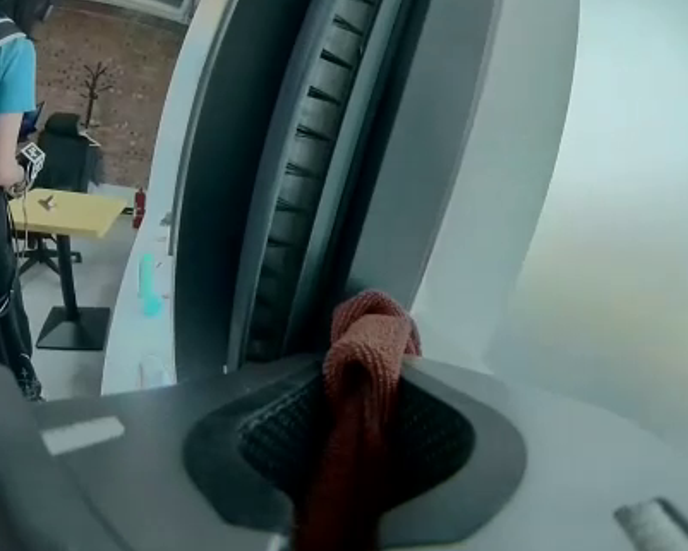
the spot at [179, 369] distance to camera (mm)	143
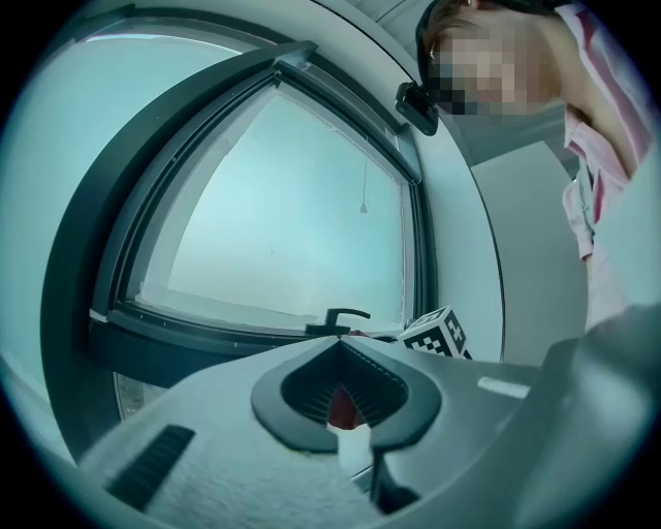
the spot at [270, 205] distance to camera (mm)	333
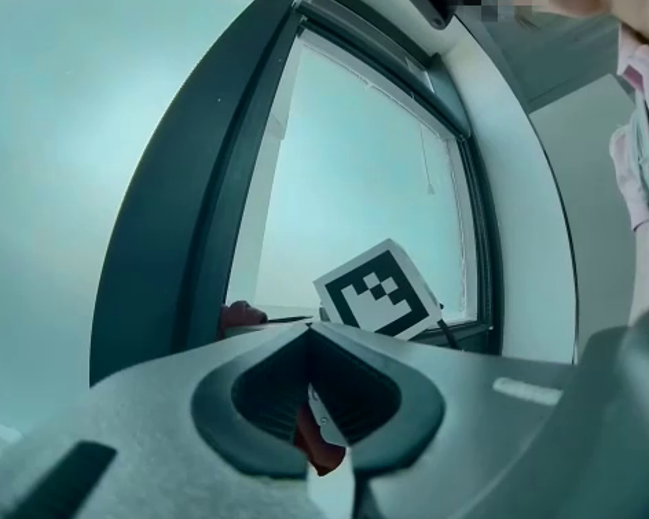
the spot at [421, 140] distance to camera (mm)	645
